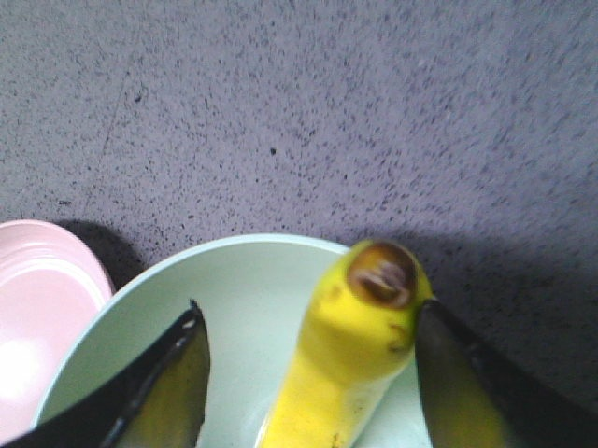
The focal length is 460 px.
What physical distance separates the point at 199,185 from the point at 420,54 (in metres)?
0.168

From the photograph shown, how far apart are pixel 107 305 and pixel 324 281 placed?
0.114 metres

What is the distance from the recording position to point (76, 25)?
41.9 cm

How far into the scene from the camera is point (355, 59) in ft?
1.005

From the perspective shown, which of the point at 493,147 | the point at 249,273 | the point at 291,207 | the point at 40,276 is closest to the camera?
the point at 249,273

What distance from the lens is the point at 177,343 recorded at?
3.70 inches

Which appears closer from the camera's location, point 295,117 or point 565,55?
point 565,55

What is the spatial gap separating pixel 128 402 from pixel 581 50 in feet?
0.946

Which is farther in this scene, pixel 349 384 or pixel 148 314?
pixel 148 314

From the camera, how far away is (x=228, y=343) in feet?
0.765

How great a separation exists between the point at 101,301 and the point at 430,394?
10.08 inches

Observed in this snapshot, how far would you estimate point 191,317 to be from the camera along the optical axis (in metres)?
0.107

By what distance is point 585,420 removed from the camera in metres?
0.065

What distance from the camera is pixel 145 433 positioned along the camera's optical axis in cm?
7.4

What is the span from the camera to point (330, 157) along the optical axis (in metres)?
0.290

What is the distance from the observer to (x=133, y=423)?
70mm

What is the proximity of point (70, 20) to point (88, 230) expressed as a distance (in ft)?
0.716

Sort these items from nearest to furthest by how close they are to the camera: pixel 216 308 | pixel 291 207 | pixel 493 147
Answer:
pixel 216 308 → pixel 493 147 → pixel 291 207

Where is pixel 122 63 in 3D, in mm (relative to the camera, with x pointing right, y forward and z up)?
(-149, 382, 126)

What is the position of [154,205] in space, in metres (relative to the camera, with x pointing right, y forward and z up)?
(-0.104, 0.322, 0.006)

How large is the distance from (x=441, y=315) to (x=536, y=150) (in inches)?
7.29

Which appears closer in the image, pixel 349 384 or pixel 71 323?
pixel 349 384

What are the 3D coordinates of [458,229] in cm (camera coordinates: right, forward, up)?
(8.5, 25.1, -0.8)
